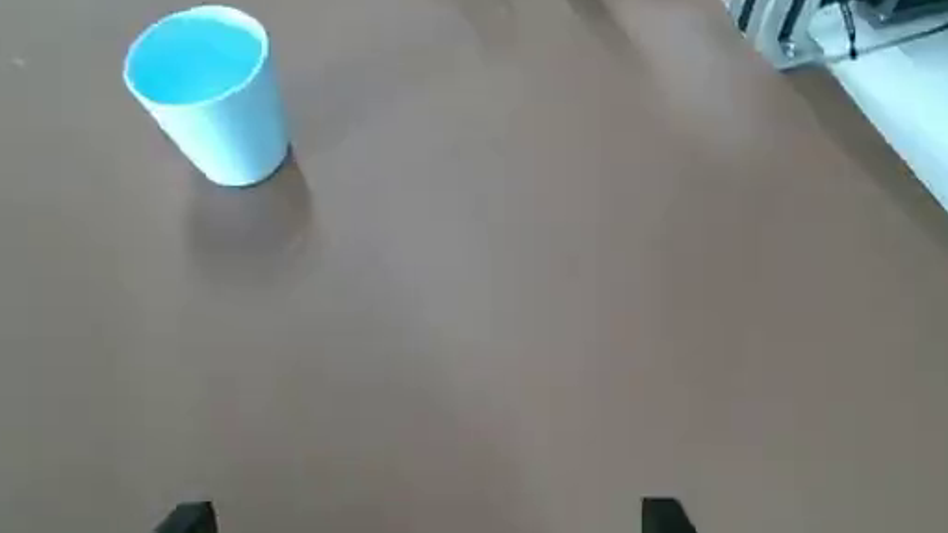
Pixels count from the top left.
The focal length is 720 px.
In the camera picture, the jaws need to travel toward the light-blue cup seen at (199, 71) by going up.
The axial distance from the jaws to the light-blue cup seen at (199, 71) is 29.1 cm.
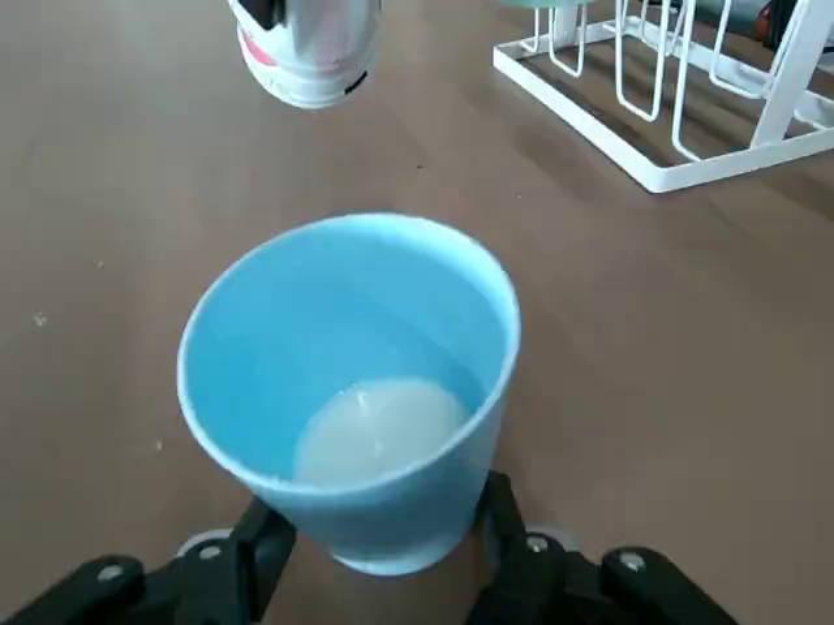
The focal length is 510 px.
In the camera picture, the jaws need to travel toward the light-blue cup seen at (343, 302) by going up.
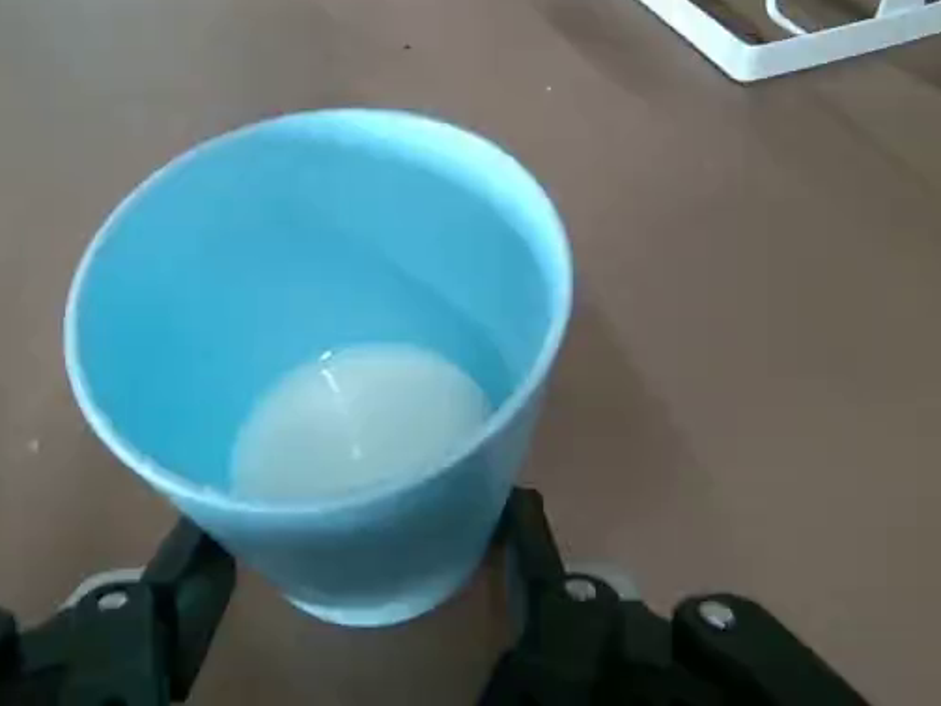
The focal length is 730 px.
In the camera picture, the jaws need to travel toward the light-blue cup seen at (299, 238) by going up.
